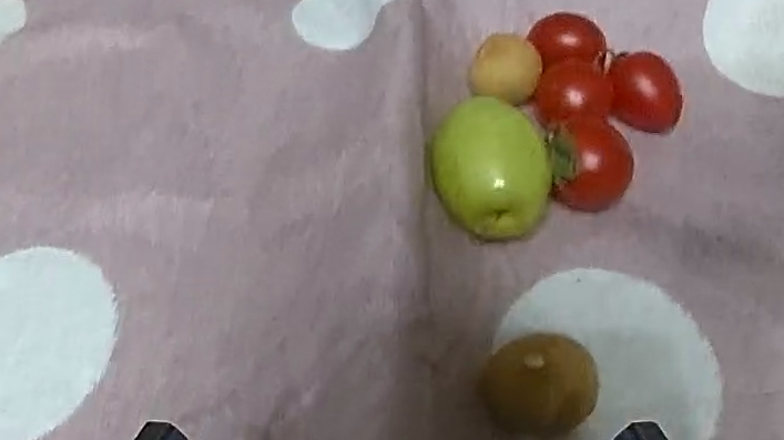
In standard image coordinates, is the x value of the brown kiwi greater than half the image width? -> Yes
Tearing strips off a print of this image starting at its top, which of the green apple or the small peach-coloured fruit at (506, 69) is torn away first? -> The small peach-coloured fruit
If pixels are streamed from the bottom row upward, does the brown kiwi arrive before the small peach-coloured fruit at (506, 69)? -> Yes
